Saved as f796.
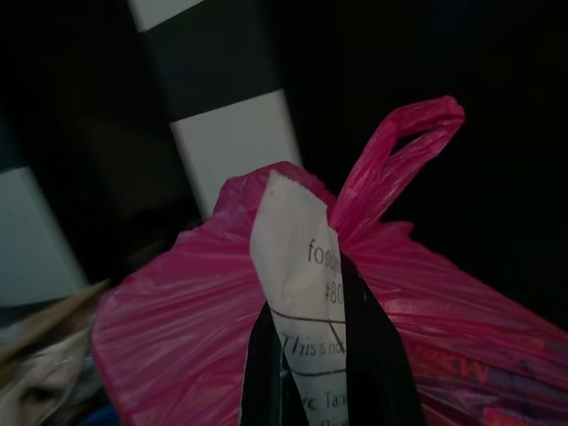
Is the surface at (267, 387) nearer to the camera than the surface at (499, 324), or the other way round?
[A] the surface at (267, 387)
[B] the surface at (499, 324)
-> A
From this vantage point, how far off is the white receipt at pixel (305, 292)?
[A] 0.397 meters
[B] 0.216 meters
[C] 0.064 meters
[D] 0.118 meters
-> C
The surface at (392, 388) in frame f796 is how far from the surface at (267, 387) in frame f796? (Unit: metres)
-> 0.021 meters
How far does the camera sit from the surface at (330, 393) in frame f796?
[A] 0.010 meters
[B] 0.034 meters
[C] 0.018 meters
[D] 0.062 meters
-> D
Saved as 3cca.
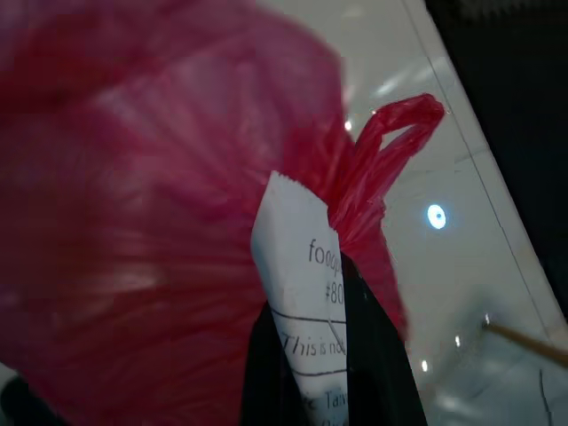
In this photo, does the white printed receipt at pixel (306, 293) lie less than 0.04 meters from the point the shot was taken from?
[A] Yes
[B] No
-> B
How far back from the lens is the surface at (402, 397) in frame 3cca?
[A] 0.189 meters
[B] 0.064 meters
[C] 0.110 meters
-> B
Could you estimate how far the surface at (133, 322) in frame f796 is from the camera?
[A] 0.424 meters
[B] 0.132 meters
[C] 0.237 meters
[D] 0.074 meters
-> B
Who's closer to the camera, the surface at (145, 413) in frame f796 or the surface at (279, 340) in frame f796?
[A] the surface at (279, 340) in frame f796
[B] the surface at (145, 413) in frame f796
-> A
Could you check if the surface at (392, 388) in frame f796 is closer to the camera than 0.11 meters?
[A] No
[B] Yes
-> B
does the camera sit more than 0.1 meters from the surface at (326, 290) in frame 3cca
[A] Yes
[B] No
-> B
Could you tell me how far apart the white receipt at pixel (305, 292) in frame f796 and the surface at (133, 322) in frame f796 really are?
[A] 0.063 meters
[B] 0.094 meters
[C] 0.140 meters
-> B
